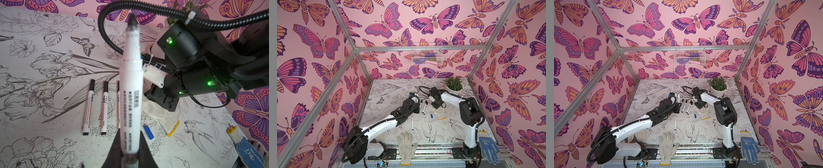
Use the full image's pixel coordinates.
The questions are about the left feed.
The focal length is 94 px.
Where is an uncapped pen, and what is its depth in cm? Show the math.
Location: (131, 87)
Edge pixels: (120, 91), (142, 91)
Size in the image = 142 − 120 = 22 px
Physical size ≈ 1.2 cm
Depth = focal length × physical size ÷ size in the image = 94 × 1.2 ÷ 22 = 5.1 cm
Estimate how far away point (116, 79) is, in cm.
32.1
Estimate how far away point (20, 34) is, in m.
0.272
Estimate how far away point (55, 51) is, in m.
0.287
